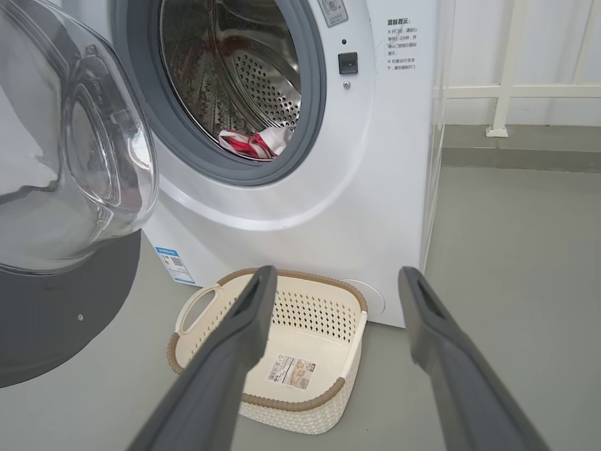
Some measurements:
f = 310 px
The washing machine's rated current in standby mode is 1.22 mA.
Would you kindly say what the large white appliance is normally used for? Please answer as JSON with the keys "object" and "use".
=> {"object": "washing machine", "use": "washing clothes"}
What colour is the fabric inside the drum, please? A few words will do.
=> Red and white
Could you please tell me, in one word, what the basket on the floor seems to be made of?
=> Plastic
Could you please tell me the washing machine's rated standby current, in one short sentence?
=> The washing machine's rated standby current is 1.22 mA.
Nearer to camera: the blue label @ (173,262), or the clothes @ (251,143)? Answer in a sentence.
=> Of the blue label @ (173,262) and the clothes @ (251,143), the shallower in depth is the clothes.
